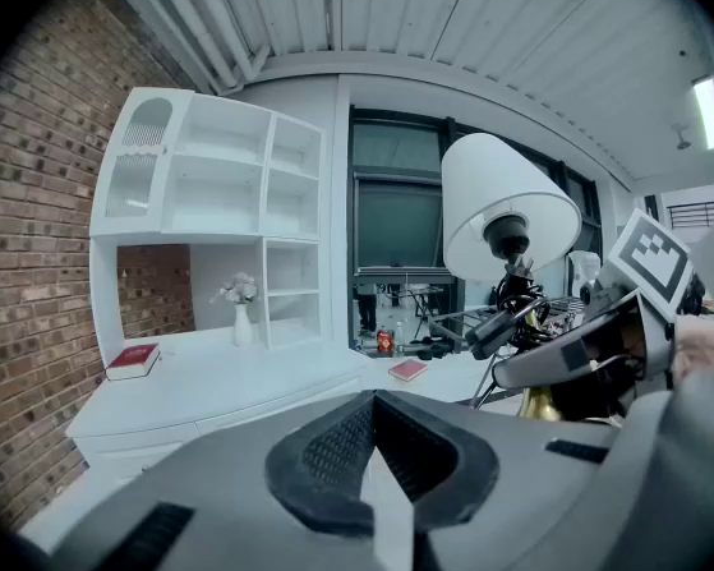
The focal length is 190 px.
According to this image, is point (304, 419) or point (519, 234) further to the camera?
point (519, 234)

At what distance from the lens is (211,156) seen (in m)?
0.597

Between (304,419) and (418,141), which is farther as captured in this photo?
(418,141)

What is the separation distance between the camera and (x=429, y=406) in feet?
0.259

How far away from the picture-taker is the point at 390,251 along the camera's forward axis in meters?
1.544

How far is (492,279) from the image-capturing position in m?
0.232

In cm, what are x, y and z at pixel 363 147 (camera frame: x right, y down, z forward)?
(4.2, -120.4, 148.1)

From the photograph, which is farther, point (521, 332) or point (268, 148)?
point (268, 148)

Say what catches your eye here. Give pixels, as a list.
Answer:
- shade [506, 206]

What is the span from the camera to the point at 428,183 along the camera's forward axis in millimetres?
1454

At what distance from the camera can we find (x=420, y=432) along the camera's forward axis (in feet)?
0.205

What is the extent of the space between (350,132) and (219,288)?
153.7 cm

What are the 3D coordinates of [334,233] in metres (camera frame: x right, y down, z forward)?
(-0.139, -0.315, 1.140)

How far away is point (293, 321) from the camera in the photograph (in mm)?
1101

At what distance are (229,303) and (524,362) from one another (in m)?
1.115

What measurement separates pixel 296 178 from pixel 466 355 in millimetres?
1772

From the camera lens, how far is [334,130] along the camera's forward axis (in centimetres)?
109.7

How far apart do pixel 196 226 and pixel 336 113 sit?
1.145 m
